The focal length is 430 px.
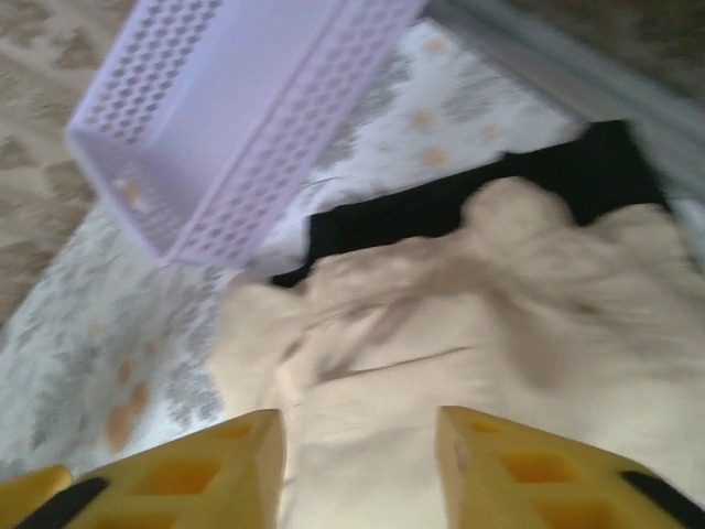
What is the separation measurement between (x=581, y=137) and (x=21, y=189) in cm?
58.7

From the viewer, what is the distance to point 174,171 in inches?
18.29

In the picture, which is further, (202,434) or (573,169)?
(573,169)

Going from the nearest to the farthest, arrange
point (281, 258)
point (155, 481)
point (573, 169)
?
1. point (155, 481)
2. point (573, 169)
3. point (281, 258)

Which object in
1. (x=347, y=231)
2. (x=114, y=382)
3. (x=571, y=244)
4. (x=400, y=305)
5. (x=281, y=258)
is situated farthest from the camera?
(x=114, y=382)

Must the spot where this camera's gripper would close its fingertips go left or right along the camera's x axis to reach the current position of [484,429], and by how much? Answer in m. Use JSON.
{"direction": "right", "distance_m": 0.022}

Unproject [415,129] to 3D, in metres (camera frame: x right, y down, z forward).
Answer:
(0.046, -0.103, 0.329)

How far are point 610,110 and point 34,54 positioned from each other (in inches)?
20.40

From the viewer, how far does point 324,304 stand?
0.833 feet

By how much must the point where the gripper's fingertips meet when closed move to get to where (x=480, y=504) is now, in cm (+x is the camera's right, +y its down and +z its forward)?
(1.8, 0.1, -2.9)

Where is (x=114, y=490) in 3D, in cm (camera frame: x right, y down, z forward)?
(-3.4, 3.2, 6.0)

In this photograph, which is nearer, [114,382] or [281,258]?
[281,258]

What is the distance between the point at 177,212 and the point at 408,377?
1.052ft

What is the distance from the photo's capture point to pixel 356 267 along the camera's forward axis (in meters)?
0.248

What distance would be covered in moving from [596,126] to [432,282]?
0.132 meters

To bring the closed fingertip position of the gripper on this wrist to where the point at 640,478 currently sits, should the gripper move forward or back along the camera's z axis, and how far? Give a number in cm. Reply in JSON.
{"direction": "back", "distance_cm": 3.3}

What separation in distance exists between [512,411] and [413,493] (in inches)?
2.25

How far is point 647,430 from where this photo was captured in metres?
0.143

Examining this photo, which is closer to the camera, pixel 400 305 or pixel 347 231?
pixel 400 305

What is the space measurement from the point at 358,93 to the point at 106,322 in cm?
37.1

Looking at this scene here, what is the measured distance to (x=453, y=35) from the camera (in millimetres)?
331

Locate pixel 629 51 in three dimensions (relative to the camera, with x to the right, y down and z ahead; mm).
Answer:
(175, -136, 272)

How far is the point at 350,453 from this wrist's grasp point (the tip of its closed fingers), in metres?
0.119

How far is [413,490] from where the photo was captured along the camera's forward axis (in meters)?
0.180

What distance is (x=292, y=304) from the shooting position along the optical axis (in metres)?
0.282

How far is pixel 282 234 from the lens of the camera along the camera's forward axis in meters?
0.374

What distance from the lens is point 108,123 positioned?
1.514 feet
